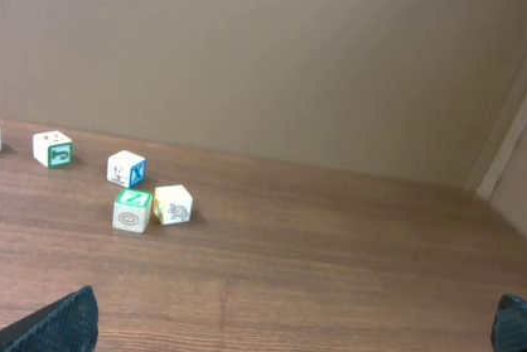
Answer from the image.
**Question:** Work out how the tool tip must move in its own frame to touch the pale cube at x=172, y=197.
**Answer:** 133 millimeters left; 141 millimeters down; 307 millimeters forward

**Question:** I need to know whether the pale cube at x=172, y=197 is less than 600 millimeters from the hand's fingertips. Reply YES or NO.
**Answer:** YES

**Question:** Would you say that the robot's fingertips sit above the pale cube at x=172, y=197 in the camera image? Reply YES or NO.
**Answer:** NO

